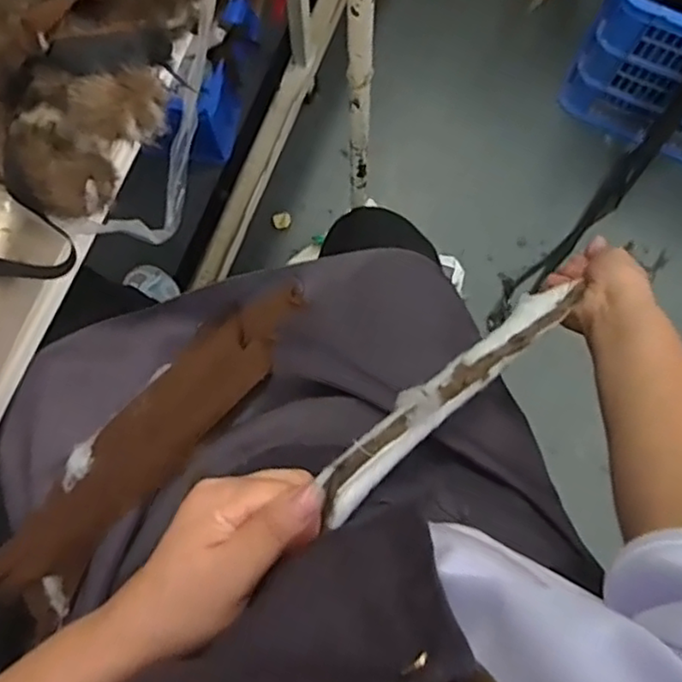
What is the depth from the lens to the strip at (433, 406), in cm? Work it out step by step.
Opposite edges: (322, 521), (579, 282)
Real span across the view ≈ 23.7 cm
Span in the image = √((579 - 322)² + (521 - 282)²) = 351 px
Focal length ≈ 660 px
Depth = focal length · real span / span in the image = 660 · 23.7 / 351 = 44.6 cm
